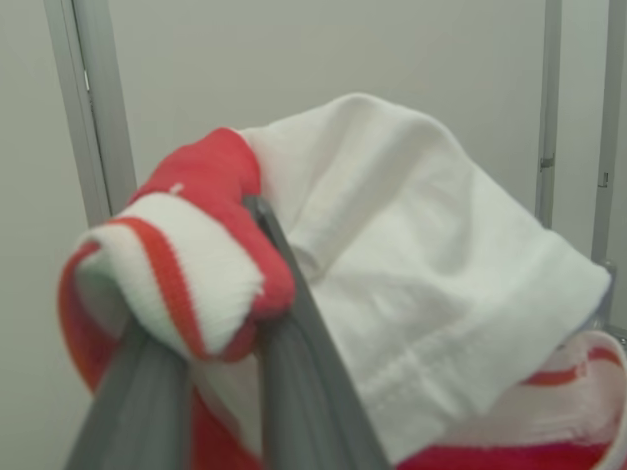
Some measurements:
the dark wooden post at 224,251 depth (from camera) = no dark wooden post in view
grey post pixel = 87,84
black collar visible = 0
